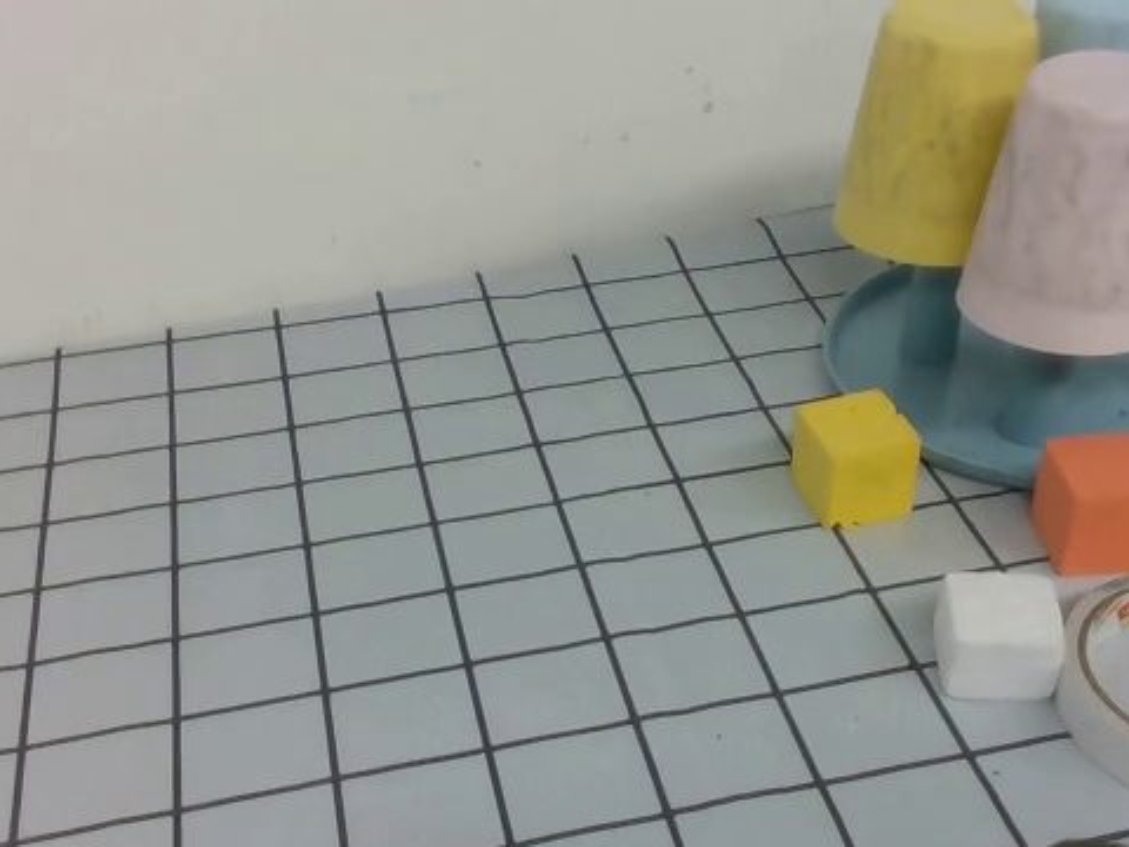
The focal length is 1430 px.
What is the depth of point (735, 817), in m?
0.424
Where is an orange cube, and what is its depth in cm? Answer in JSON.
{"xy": [1104, 488], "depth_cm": 48.3}
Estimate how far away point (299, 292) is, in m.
0.659
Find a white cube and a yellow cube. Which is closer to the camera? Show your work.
White cube: at (1000, 634), depth ≈ 44.2 cm
Yellow cube: at (854, 441), depth ≈ 50.7 cm
Comparison: 44.2 < 50.7
Answer: white cube
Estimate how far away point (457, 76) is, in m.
0.625
